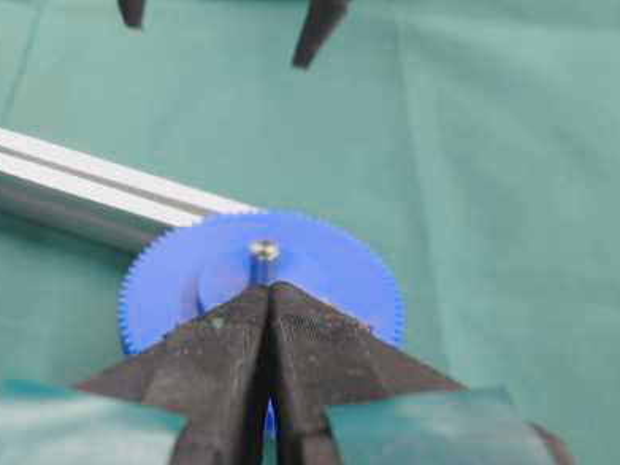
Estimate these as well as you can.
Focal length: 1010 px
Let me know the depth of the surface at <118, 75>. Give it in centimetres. 55.9 centimetres
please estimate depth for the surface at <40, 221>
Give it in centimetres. 46.0 centimetres
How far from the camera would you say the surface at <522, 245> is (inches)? 18.9 inches
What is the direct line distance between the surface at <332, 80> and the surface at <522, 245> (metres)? 0.153 metres
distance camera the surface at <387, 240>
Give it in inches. 18.7 inches
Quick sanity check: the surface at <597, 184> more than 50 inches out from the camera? No
